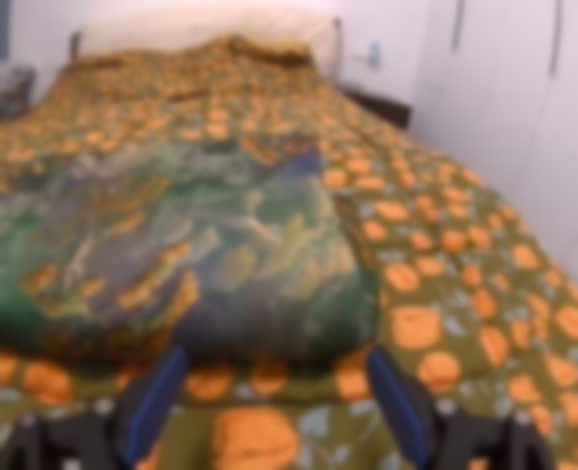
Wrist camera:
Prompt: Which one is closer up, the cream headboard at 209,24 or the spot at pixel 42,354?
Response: spot at pixel 42,354

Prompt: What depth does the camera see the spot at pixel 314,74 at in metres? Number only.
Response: 1.394

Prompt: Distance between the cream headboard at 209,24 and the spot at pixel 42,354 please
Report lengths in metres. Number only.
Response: 1.777

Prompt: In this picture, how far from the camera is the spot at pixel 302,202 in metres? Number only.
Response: 0.201

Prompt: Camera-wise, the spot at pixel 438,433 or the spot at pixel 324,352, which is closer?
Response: spot at pixel 438,433

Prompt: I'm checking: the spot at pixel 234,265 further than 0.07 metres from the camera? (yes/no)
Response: yes

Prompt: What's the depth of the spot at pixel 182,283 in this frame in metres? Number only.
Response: 0.146

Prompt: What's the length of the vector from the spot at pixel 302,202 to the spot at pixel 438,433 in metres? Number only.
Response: 0.165

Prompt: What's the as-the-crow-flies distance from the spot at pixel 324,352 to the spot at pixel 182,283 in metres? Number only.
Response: 0.089

